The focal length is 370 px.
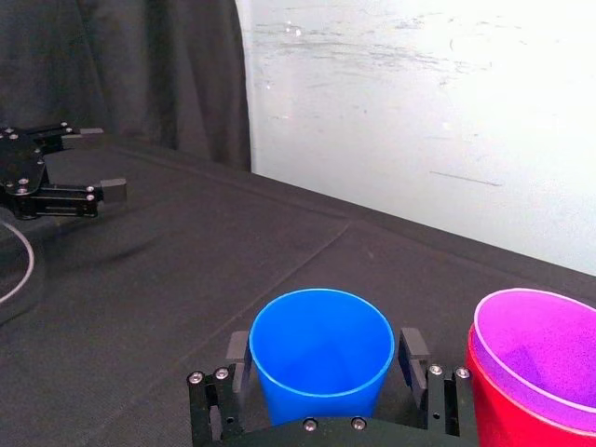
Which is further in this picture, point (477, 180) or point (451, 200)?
point (451, 200)

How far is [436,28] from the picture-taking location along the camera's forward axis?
58.5cm

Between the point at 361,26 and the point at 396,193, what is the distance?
31.6 centimetres

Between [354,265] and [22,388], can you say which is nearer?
[22,388]

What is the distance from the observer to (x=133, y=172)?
555 mm

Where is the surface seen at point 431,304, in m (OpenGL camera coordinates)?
(0.107, -0.062, -0.302)

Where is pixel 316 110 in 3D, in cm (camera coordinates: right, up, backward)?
(3.1, 25.3, -77.8)

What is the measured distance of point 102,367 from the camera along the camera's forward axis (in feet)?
0.81

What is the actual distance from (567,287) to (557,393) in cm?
18.1

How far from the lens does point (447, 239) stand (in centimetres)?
38.8

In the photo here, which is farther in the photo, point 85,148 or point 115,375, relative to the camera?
point 85,148

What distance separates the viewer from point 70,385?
0.23 meters

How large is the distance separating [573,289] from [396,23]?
0.51 meters

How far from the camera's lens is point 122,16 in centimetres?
66.6

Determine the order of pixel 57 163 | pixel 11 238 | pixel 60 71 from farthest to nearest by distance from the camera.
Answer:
pixel 60 71
pixel 57 163
pixel 11 238

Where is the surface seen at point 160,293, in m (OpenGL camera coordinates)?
(-0.120, -0.055, -0.313)

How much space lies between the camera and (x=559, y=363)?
0.578 ft

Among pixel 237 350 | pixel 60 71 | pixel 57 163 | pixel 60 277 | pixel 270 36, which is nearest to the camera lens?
pixel 237 350

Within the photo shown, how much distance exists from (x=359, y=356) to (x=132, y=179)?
46.2cm

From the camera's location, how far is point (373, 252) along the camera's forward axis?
0.37 metres

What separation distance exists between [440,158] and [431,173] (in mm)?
32

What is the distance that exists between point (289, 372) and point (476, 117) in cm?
56.4

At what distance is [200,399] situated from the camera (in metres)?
0.14
